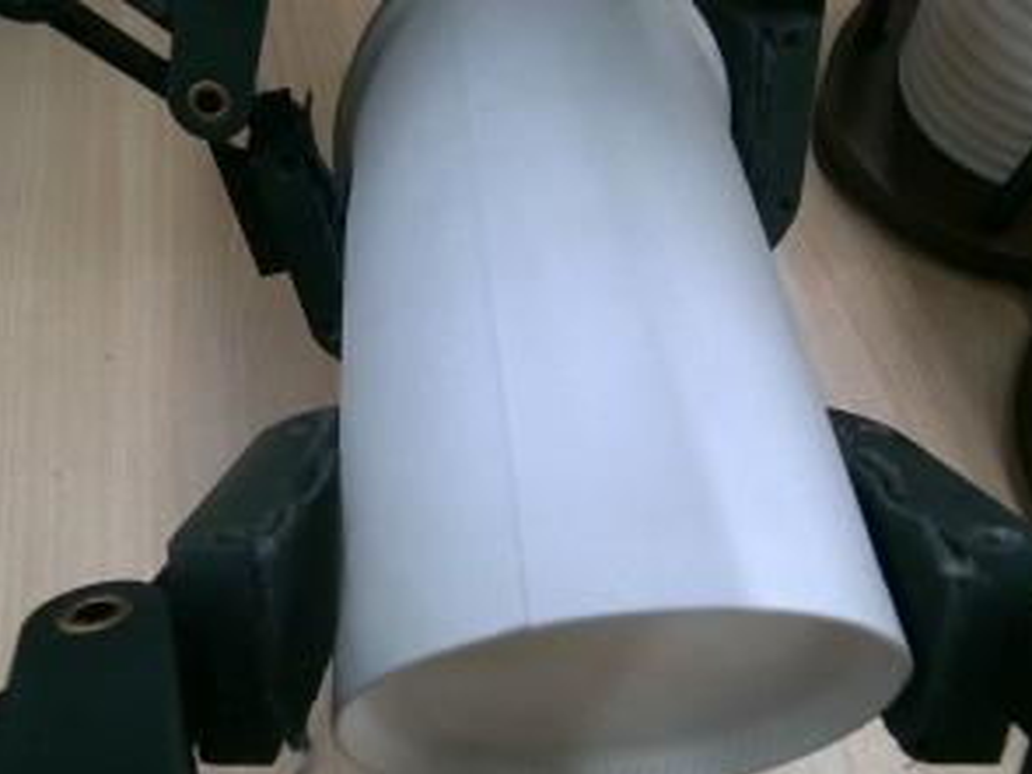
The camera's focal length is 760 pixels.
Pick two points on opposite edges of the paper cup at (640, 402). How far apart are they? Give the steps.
Physical size ≈ 5.0 cm
Opposite edges: (341, 402), (820, 402)
Size in pixels = 820 − 341 = 479 px
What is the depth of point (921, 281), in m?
0.186
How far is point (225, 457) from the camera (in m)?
0.187
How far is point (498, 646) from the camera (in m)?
0.060
